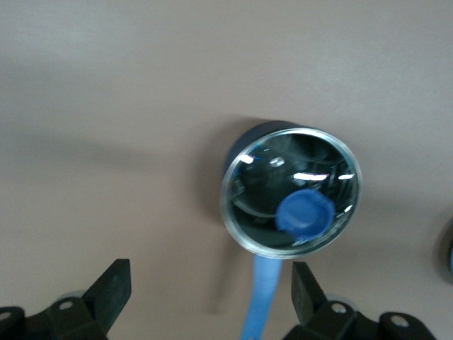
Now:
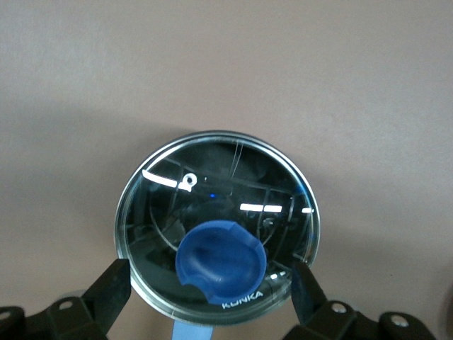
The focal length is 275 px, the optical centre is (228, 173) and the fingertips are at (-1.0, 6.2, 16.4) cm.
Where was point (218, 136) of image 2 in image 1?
[294, 130]
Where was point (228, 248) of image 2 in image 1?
[308, 207]
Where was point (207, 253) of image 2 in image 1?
[296, 211]
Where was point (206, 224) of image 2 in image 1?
[296, 192]
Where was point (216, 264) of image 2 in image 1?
[301, 217]
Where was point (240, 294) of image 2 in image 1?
[316, 233]
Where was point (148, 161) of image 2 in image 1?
[244, 149]
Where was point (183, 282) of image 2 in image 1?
[280, 229]
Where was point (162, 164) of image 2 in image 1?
[254, 151]
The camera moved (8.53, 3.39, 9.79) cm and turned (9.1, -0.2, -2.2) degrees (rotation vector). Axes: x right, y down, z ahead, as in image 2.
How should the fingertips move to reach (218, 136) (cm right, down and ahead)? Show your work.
Match in image 1: (294, 130)
Lens distortion: small
With the camera's turn undone = (294, 130) rotated by (-9.1, 0.2, 2.2) degrees = (295, 177)
Shift in x = 295 − 218 = 77 px
Pixels from centre = 295 − 228 = 67 px
Depth = (focal length × move right − pixels from centre × move ahead) ÷ shift = (275 × 8.53 − 67 × 9.79) ÷ 77 = (2345.75 − 655.93) ÷ 77 = 1689.82 ÷ 77 = 21.9 cm
Right of the camera = (x − centre x) × depth ÷ focal length = (218 − 228) × 21.9 ÷ 275 = -0.8 cm
Down from the camera = (y − centre y) × depth ÷ focal length = (136 − 173) × 21.9 ÷ 275 = -2.9 cm
Offset = (right, down, depth) − fingertips = (-0.8, -2.9, 21.9) − (-1.0, 6.2, 16.4) = (0.2, -9.1, 5.5) cm
Would the fingertips close on that exact spot? no
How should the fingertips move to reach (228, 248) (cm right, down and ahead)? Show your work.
Match in image 1: (308, 207)
Lens distortion: small
With the camera's turn undone = (308, 207) rotated by (-9.1, 0.2, 2.2) degrees = (310, 256)
Shift in x = 310 − 228 = 82 px
Pixels from centre = 310 − 228 = 82 px
Depth = (focal length × move right − pixels from centre × move ahead) ÷ shift = (275 × 8.53 − 82 × 9.79) ÷ 82 = (2345.75 − 802.78) ÷ 82 = 1542.97 ÷ 82 = 18.8 cm
Right of the camera = (x − centre x) × depth ÷ focal length = (228 − 228) × 18.8 ÷ 275 = 0.0 cm
Down from the camera = (y − centre y) × depth ÷ focal length = (248 − 173) × 18.8 ÷ 275 = 5.1 cm
Offset = (right, down, depth) − fingertips = (0.0, 5.1, 18.8) − (-1.0, 6.2, 16.4) = (1.0, -1.1, 2.4) cm
Would the fingertips close on that exact spot? no
